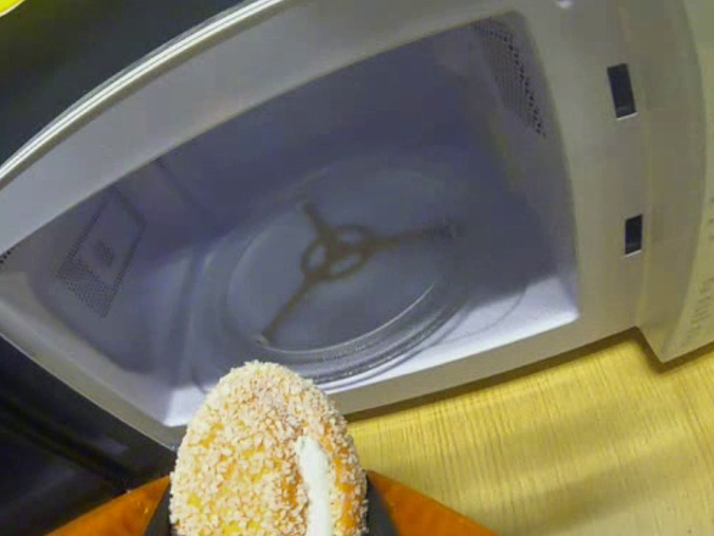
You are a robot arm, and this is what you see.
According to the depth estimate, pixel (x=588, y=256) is 20.4 cm from the camera.
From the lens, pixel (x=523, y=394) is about 25.4 cm away.
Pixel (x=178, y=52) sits 12.3 cm from the camera.
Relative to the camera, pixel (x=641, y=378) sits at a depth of 22.8 cm.
